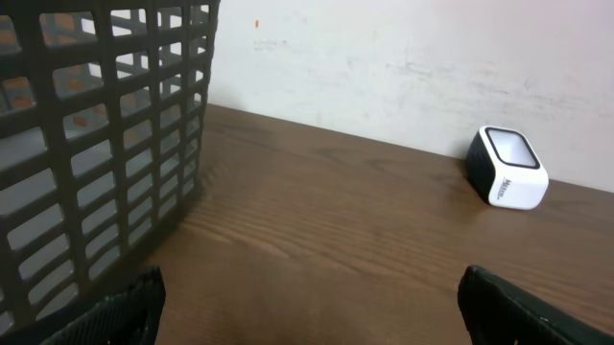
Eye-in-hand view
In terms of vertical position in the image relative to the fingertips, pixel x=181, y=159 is further up.
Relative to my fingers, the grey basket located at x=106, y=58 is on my left.
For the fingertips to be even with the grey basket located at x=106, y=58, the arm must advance 9.8 cm.
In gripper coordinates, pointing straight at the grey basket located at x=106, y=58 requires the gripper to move up.
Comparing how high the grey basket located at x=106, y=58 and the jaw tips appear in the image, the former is higher.
